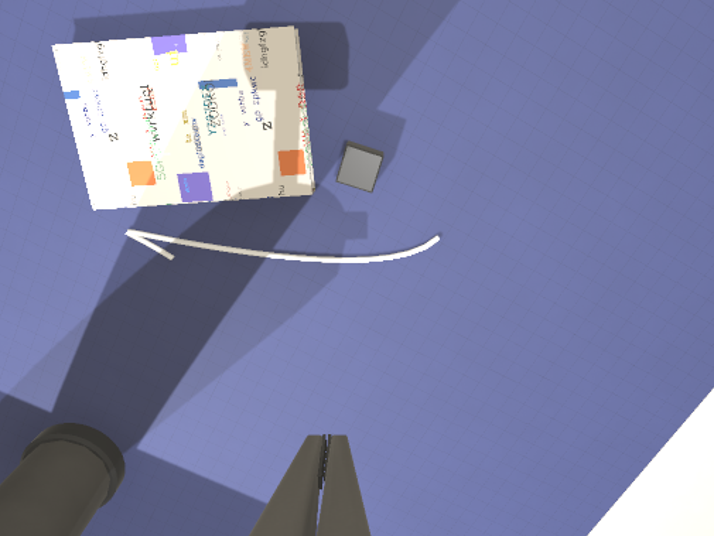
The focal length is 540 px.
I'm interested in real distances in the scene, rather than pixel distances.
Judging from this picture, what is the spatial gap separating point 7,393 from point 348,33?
438mm

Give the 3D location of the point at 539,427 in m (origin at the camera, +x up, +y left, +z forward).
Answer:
(-0.149, -0.170, 0.493)

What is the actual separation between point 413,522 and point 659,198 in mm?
378

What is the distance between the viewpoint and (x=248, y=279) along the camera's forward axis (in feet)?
1.505

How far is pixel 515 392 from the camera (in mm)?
483

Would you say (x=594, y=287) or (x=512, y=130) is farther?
(x=594, y=287)

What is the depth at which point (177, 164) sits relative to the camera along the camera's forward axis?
16.18 inches

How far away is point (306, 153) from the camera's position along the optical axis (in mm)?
405

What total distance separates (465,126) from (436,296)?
0.460 feet

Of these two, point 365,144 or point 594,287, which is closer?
point 365,144

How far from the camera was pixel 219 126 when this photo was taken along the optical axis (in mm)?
401

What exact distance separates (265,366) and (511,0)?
1.157ft

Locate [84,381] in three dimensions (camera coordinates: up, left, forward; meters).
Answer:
(-0.103, 0.248, 0.495)

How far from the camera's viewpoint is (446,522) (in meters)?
0.531

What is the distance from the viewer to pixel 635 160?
416 millimetres

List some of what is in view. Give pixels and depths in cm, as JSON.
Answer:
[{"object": "cube", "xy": [359, 167], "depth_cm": 39.8}, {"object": "book", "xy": [188, 118], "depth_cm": 40.0}]

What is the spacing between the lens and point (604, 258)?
17.36 inches

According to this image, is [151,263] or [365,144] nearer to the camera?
[365,144]
